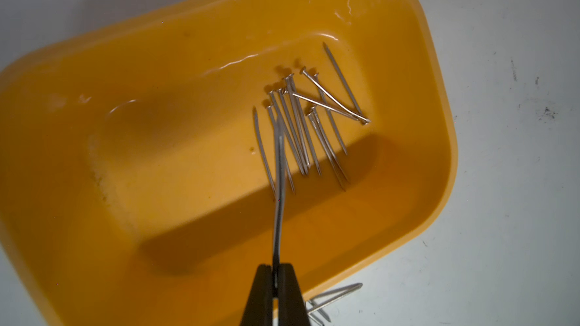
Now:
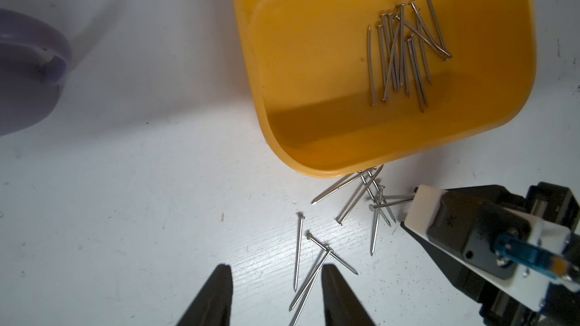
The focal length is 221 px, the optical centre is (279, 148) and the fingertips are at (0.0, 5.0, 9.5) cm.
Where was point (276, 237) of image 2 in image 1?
out of view
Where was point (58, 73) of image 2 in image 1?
out of view
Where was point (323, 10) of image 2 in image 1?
[190, 104]
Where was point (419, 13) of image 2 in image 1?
[318, 80]
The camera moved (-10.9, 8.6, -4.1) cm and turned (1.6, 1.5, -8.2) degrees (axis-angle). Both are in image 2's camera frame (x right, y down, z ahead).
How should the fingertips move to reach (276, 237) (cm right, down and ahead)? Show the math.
Match in image 1: out of view, so can't triangulate
Estimated depth ≈ 21.9 cm
Right of the camera ≈ -0.3 cm
Down from the camera ≈ 8.3 cm
From the fingertips = (right, down, depth) − fingertips = (-0.3, 8.3, 21.9) − (0.0, 5.0, 9.5) = (-0.3, 3.3, 12.4) cm
Between the fingers? no
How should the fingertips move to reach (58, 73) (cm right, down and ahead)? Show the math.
Match in image 1: out of view, so can't triangulate
Estimated depth ≈ 14.2 cm
Right of the camera ≈ -14.3 cm
Down from the camera ≈ -4.6 cm
From the fingertips = (right, down, depth) − fingertips = (-14.3, -4.6, 14.2) − (0.0, 5.0, 9.5) = (-14.3, -9.6, 4.7) cm
Between the fingers? no
